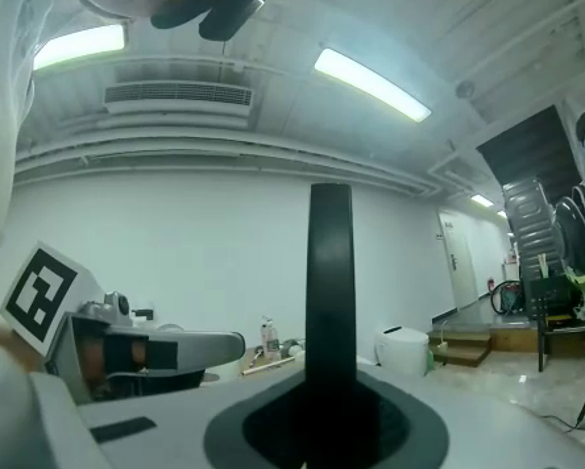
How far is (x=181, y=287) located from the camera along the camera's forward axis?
1.636 metres

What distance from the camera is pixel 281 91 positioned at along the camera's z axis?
1708mm

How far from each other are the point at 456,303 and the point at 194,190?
4359 mm

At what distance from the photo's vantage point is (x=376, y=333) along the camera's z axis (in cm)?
199.8

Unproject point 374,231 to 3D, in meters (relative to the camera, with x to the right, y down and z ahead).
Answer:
(1.093, -0.064, 2.519)

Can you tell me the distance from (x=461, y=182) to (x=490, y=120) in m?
1.410

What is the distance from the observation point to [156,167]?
1853 mm

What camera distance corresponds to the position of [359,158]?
2.187 metres

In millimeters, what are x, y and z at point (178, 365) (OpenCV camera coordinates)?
(-84, 87, 115)

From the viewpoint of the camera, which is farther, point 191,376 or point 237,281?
point 237,281

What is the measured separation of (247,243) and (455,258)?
3796mm

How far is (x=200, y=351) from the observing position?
0.128m

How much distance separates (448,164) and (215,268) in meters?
3.431

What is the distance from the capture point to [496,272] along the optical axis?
3.718 metres

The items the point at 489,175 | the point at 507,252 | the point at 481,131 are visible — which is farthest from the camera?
the point at 507,252

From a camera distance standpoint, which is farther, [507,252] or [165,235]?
[507,252]

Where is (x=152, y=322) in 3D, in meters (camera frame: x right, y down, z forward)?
(-1.223, 0.688, 1.467)

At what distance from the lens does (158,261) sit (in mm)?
1654

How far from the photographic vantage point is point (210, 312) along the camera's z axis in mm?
1635

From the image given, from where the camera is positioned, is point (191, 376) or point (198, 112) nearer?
point (191, 376)

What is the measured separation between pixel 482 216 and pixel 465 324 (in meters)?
4.302

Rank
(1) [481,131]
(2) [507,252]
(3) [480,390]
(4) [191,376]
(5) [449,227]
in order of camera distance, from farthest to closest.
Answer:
(2) [507,252], (5) [449,227], (1) [481,131], (3) [480,390], (4) [191,376]

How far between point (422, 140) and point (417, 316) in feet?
8.122
